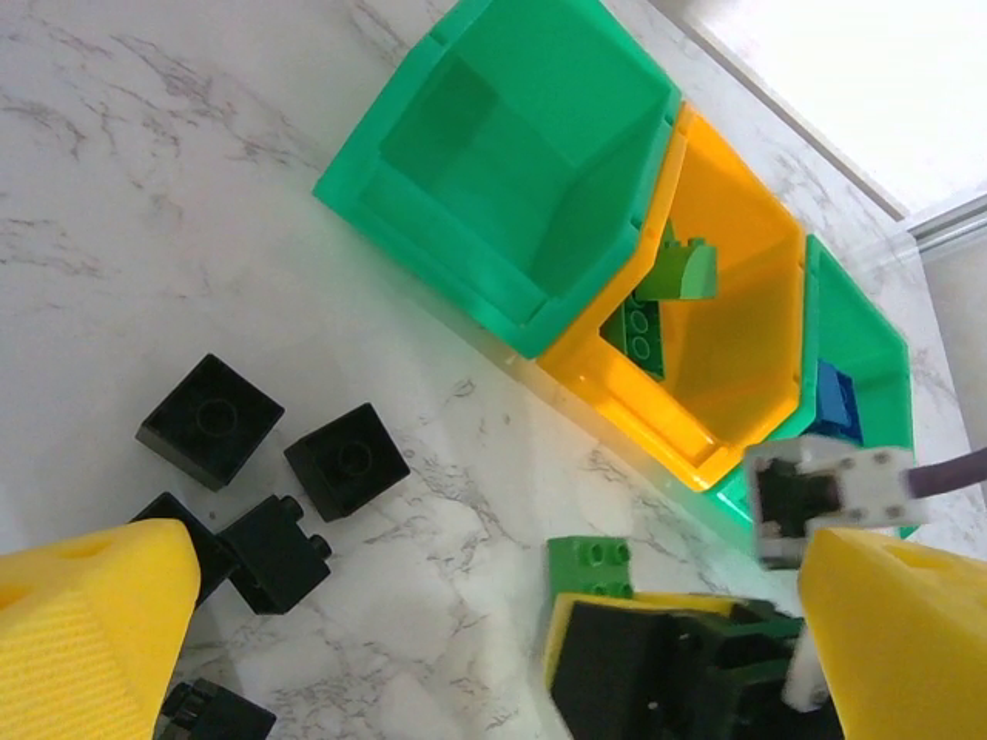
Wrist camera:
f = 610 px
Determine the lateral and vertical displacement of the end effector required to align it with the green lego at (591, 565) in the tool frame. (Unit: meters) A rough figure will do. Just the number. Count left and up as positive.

-0.04, -0.14

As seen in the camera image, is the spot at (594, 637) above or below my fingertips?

below

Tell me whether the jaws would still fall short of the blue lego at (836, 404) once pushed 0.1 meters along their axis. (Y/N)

Y

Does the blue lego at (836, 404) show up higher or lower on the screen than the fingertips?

higher

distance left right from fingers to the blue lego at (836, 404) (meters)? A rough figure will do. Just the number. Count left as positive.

-0.20

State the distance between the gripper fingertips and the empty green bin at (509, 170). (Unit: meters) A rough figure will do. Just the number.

0.29

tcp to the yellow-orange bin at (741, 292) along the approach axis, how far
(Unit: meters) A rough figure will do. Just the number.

0.29

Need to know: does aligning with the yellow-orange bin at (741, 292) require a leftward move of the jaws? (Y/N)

N

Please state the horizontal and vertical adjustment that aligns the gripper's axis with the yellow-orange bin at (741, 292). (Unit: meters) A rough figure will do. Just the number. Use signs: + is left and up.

-0.15, -0.08

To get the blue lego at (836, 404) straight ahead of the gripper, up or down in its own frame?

down

